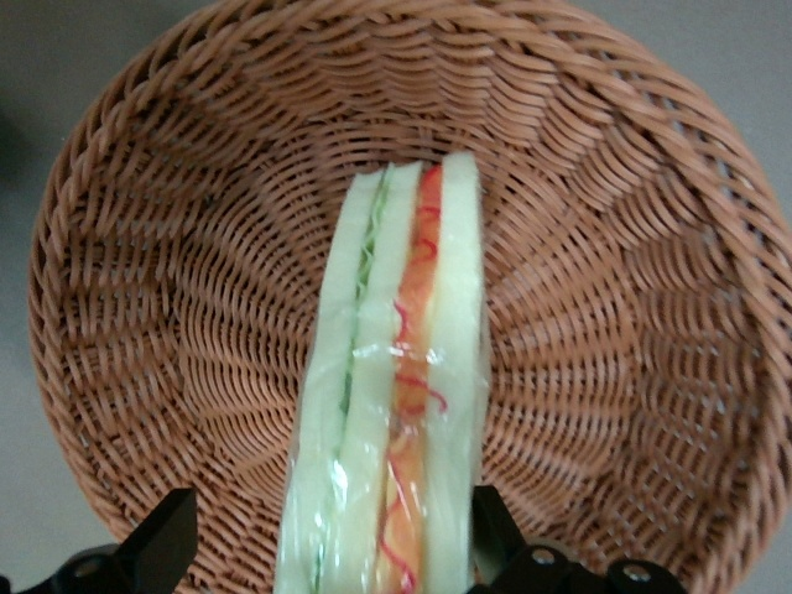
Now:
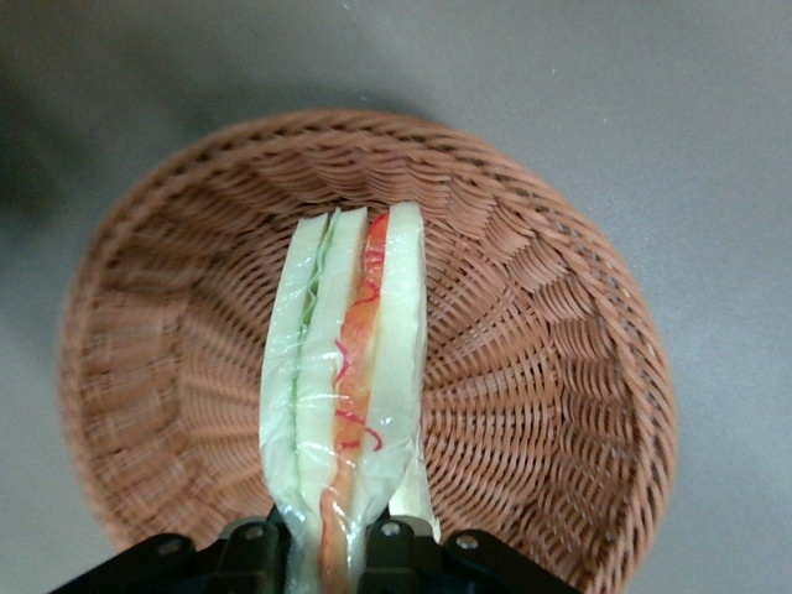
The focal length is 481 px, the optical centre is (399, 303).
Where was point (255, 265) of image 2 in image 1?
[254, 206]
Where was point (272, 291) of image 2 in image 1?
[278, 236]
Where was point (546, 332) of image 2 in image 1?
[620, 261]
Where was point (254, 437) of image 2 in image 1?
[273, 413]
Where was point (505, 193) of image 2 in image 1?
[573, 56]
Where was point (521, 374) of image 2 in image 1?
[591, 316]
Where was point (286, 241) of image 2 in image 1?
[288, 172]
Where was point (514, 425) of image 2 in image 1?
[583, 380]
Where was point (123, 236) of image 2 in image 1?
[84, 173]
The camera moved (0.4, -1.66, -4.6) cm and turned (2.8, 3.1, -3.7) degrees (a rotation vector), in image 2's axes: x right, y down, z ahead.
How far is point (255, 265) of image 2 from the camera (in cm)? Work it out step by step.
In image 1: (254, 206)
Lens distortion: small
Without the rotation = (254, 206) rotated by (-2.8, -3.1, 3.7) degrees = (233, 219)
Shift in y = 219 − 265 = -46 px
Pixels from centre = 219 − 303 = -84 px
Depth = (focal length × move down − pixels from centre × move ahead) ÷ shift = (481 × (-1.66) − (-84) × (-4.6)) ÷ (-46) = (-798.46 − 386.4) ÷ (-46) = -1184.86 ÷ (-46) = 25.8 cm
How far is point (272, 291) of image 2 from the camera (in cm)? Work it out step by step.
In image 1: (278, 236)
Lens distortion: small
Without the rotation = (278, 236) rotated by (-2.8, -3.1, 3.7) degrees = (255, 250)
Shift in y = 250 − 291 = -41 px
Pixels from centre = 250 − 303 = -53 px
Depth = (focal length × move down − pixels from centre × move ahead) ÷ shift = (481 × (-1.66) − (-53) × (-4.6)) ÷ (-41) = (-798.46 − 243.8) ÷ (-41) = -1042.26 ÷ (-41) = 25.4 cm
